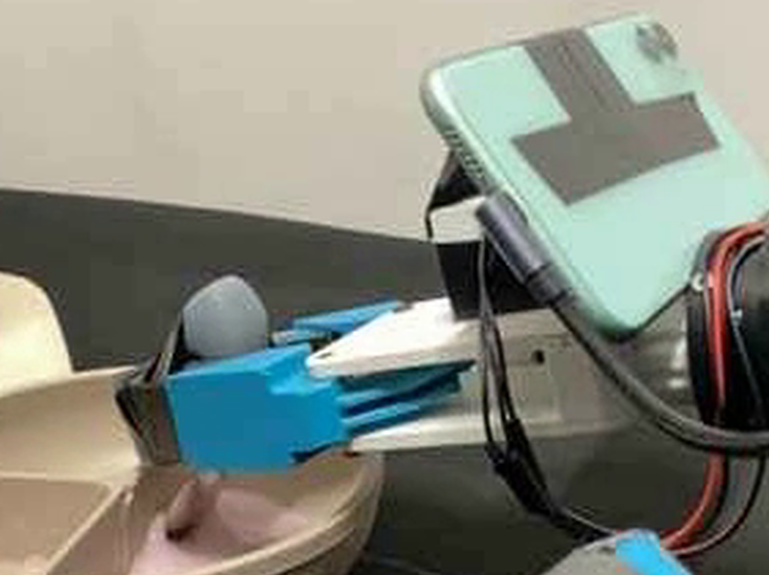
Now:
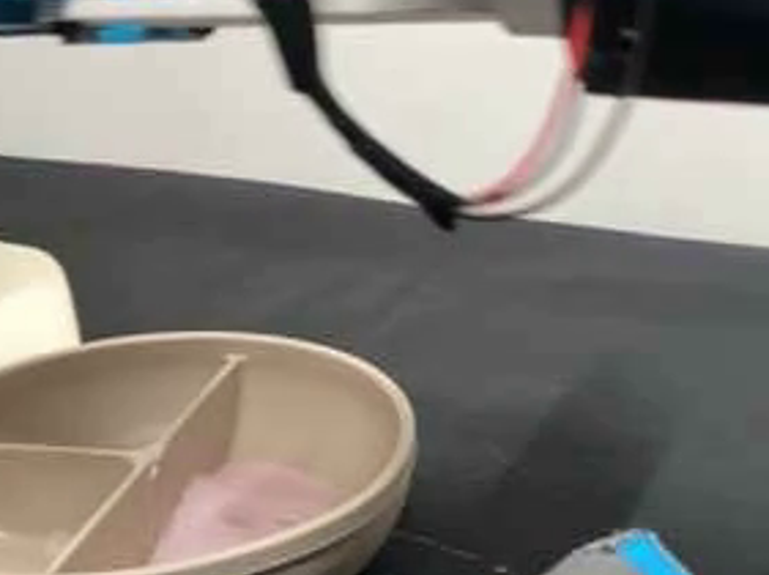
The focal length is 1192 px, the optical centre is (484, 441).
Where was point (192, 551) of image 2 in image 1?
[167, 570]
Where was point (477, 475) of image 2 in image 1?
[445, 498]
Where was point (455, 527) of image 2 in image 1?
[423, 548]
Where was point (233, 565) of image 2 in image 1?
out of view
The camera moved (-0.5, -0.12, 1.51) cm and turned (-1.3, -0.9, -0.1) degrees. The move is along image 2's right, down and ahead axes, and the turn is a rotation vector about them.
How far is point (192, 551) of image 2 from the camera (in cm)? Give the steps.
Match in image 1: (167, 570)
Lens distortion: small
With the camera's turn undone = (167, 570) rotated by (1.3, 0.9, 0.1) degrees = (187, 542)
Shift in y = 542 - 551 = -9 px, too small to triangulate
Estimated depth ~ 38.5 cm
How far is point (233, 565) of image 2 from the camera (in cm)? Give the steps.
Match in image 1: out of view, so can't triangulate
Estimated depth ~ 33.1 cm
